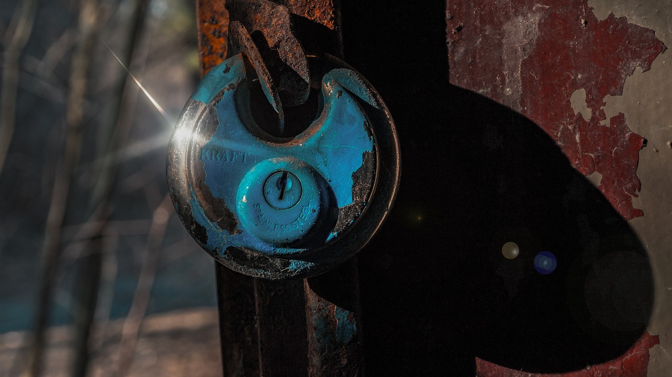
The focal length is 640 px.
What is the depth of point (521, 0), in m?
0.238
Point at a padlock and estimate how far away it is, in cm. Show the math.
Position in the image: (283, 175)
Edges: (168, 179), (398, 170)
Apparent size = √((398 - 168)² + (179 - 170)²) = 230 px
Real size ≈ 7.0 cm
Depth = focal length × real size / apparent size = 640 × 7.0 / 230 = 19.5 cm
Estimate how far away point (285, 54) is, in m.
0.195
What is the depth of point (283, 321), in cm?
24.4
